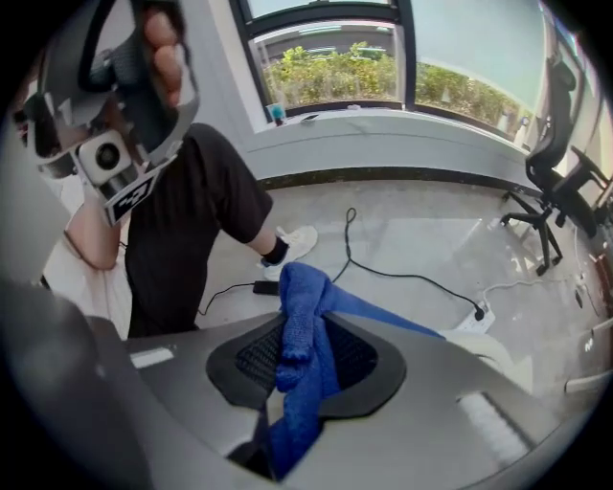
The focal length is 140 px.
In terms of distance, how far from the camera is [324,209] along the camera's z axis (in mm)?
751

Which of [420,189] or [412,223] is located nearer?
[412,223]

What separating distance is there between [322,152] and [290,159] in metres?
0.188

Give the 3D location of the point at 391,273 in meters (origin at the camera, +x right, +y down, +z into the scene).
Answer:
(0.308, 0.122, 0.499)

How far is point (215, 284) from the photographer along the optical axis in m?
0.623

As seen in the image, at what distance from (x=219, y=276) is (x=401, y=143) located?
118.1 centimetres

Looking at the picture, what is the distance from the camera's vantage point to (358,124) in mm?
586

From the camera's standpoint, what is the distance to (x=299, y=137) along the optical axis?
673 mm

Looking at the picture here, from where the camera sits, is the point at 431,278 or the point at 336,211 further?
the point at 336,211

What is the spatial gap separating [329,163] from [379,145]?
299mm

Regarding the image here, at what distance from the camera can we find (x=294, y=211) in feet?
2.566

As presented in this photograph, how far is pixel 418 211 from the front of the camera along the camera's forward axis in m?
0.633

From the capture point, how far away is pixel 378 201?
717 millimetres

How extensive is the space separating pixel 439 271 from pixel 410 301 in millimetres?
186

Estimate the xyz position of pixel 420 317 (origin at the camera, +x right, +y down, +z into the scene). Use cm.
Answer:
(37.8, 26.0, 38.8)

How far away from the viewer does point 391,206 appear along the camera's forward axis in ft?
2.246

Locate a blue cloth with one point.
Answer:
[299,288]

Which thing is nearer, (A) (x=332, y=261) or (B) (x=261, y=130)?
(A) (x=332, y=261)
